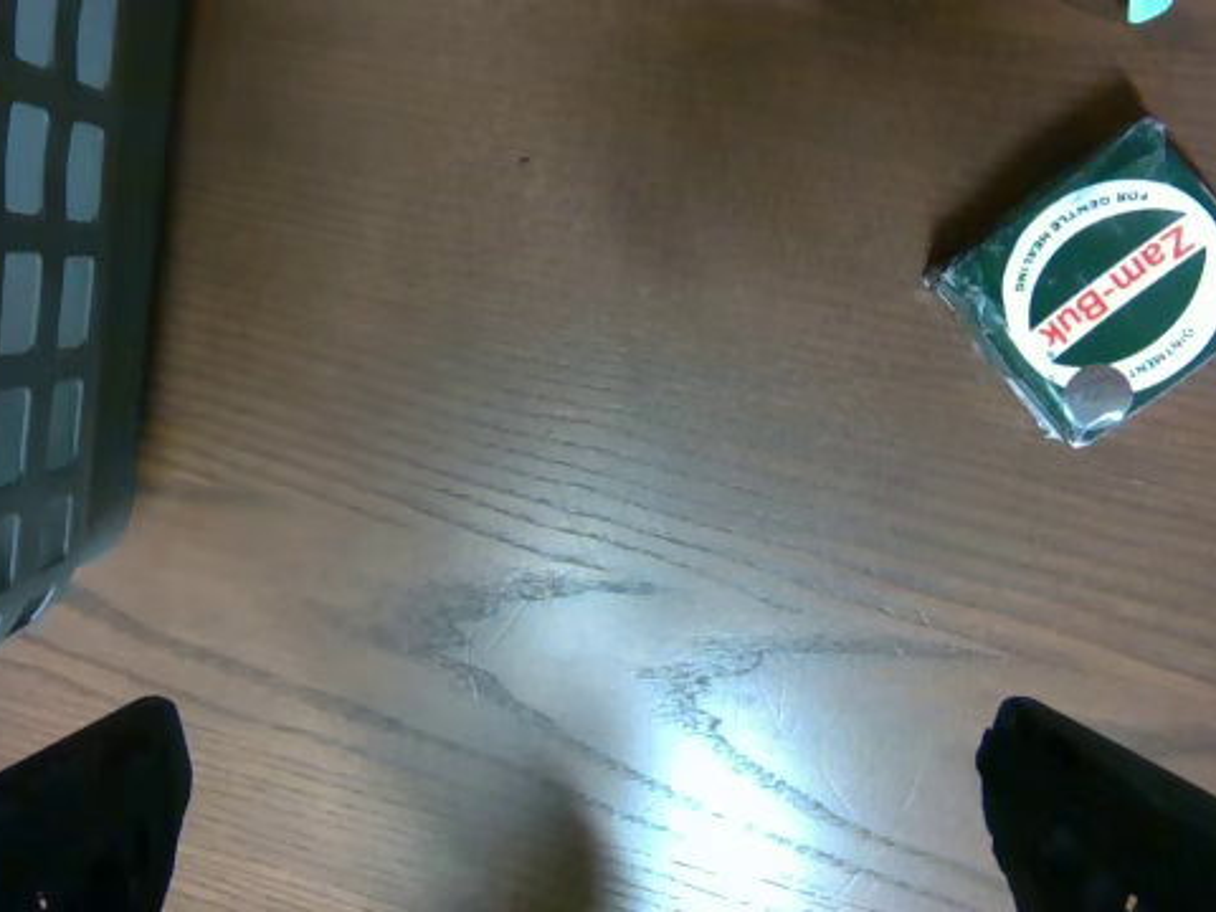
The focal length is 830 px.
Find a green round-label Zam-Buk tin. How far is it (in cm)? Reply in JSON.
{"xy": [1118, 282], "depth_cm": 21.4}
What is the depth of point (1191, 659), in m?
0.250
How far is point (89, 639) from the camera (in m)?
0.318
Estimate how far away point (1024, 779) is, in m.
0.087
